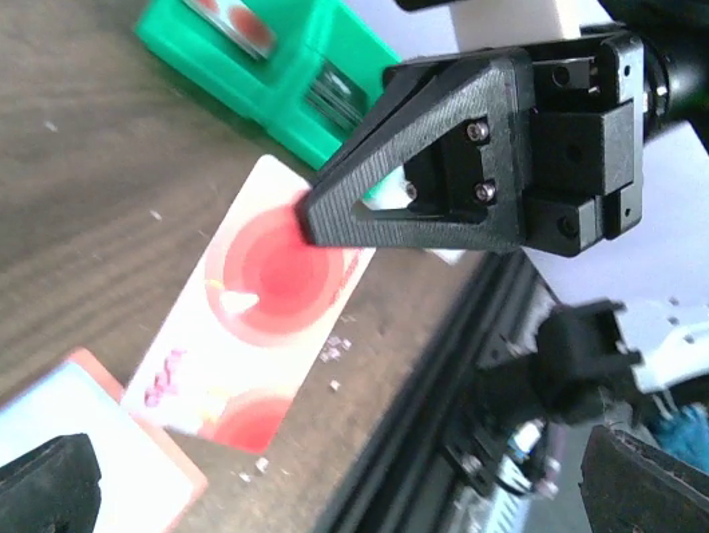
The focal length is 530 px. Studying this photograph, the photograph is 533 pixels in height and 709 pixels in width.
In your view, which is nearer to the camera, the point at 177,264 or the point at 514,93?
the point at 514,93

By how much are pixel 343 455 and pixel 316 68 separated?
0.31 m

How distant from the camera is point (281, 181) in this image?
15.9cm

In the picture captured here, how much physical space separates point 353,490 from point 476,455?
0.14m

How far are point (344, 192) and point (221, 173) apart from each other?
0.29m

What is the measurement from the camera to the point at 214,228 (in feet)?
1.28

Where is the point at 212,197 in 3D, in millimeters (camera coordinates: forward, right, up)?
(401, -110, 53)

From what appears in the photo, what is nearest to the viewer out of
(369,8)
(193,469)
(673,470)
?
(673,470)

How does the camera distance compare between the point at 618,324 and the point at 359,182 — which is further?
the point at 618,324

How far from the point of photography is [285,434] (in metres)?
0.35

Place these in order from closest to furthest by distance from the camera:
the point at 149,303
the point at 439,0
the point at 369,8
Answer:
the point at 439,0
the point at 149,303
the point at 369,8

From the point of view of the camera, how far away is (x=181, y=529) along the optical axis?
10.85 inches

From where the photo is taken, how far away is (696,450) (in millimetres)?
767

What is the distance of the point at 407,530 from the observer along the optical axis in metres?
0.38

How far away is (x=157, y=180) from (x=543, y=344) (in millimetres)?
343

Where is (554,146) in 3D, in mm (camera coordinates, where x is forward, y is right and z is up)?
(173, 65, 39)

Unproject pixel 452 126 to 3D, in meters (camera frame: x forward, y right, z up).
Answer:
(0.164, 0.030, 0.043)

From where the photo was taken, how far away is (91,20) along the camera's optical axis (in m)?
0.40

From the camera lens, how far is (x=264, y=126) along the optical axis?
46.1 centimetres

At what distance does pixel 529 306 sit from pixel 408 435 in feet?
1.10

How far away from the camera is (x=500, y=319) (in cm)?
62.9

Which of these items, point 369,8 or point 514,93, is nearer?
point 514,93

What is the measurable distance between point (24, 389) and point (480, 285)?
50.1 cm
